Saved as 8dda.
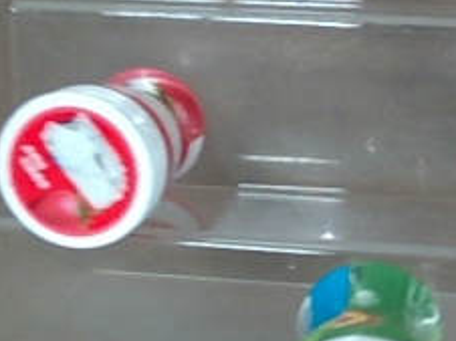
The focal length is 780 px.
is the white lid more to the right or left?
left

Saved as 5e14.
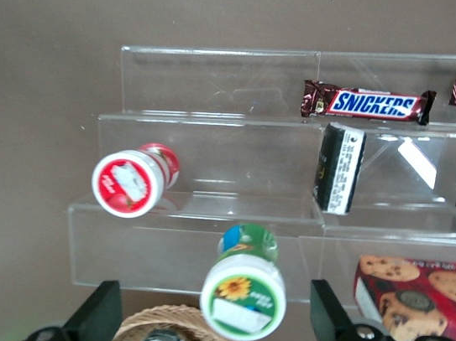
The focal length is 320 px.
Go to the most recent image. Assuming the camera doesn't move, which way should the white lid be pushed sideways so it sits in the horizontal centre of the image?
right

